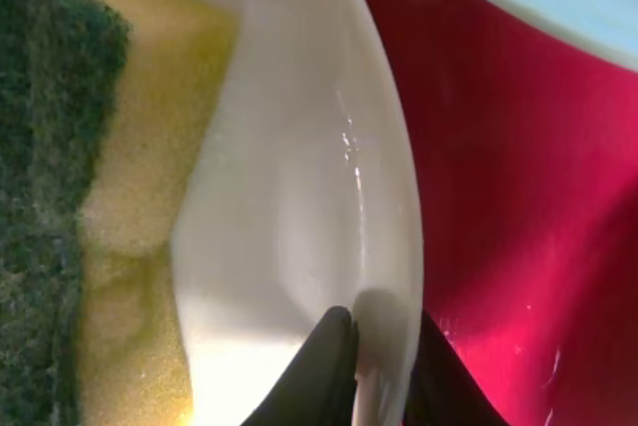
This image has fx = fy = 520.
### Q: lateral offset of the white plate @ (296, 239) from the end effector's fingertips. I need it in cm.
left by 1.5 centimeters

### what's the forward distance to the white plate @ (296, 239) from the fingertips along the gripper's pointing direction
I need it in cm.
about 1.2 centimeters

